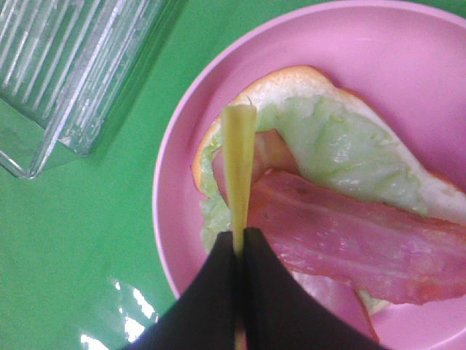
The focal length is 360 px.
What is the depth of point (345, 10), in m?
0.177
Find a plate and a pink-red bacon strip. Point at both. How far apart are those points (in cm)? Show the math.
Plate: at (397, 52), depth: about 18.7 cm
Pink-red bacon strip: at (405, 257), depth: about 17.0 cm
Gap across the image: about 9.9 cm
Depth gap = 18.7 - 17.0 = 1.7 cm
Distance = sqrt(gap across the image^2 + depth gap^2) = sqrt(9.9^2 + 1.7^2) = 10.0 cm
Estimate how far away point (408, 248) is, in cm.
17.0
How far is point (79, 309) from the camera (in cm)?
27.7
